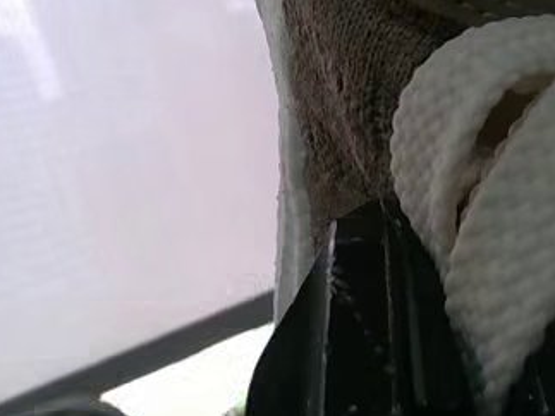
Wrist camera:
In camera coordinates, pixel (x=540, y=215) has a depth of 0.061 m.
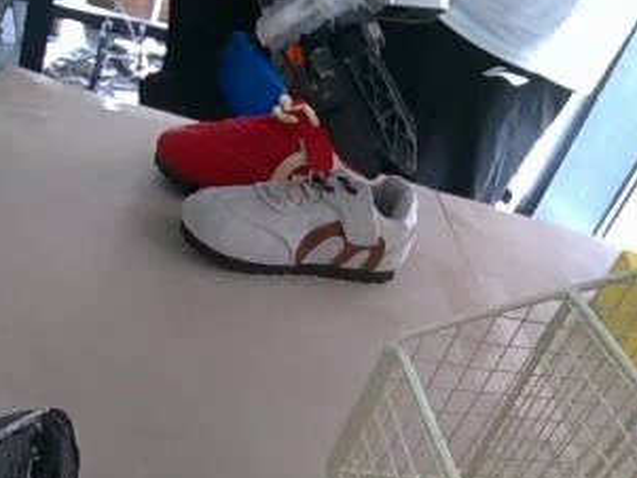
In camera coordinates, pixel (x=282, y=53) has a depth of 0.509 m.
